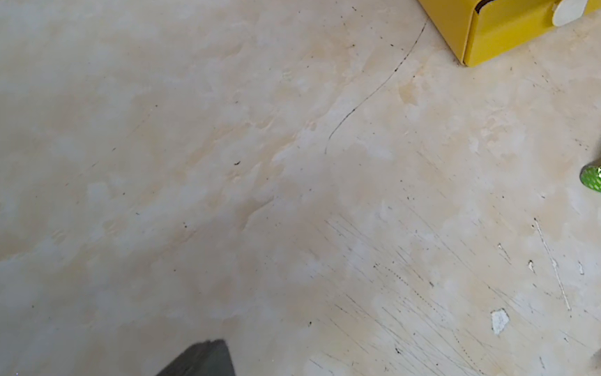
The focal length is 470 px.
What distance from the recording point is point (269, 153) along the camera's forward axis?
1.152 ft

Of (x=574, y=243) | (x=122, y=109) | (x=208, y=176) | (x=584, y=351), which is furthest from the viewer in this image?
(x=122, y=109)

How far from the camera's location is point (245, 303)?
31.6 cm

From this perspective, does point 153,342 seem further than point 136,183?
No

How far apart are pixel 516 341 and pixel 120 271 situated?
0.243 meters

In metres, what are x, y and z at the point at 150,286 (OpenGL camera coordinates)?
(-0.082, -0.051, -0.328)

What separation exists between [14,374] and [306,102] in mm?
215

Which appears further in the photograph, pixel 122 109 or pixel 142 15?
pixel 142 15

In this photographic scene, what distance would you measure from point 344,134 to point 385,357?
0.143 m

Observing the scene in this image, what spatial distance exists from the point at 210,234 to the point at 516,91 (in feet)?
0.797

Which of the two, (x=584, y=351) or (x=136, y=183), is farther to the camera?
(x=136, y=183)

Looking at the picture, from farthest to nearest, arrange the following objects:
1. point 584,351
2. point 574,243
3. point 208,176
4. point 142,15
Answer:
point 142,15 > point 208,176 > point 574,243 > point 584,351

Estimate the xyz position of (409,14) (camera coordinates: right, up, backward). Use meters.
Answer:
(0.092, 0.140, -0.383)

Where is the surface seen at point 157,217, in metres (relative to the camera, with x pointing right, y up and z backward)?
(-0.085, -0.014, -0.345)

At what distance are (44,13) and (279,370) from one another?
32.0 centimetres

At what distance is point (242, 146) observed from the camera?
356 millimetres

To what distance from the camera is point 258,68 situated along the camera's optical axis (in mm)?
380

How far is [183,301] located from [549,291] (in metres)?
0.225

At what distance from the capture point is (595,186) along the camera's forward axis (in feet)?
0.985

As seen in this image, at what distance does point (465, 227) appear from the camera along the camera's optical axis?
12.18 inches

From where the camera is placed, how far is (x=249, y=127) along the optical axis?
361 mm

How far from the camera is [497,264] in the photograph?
0.297 metres

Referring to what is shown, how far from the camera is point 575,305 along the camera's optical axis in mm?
280
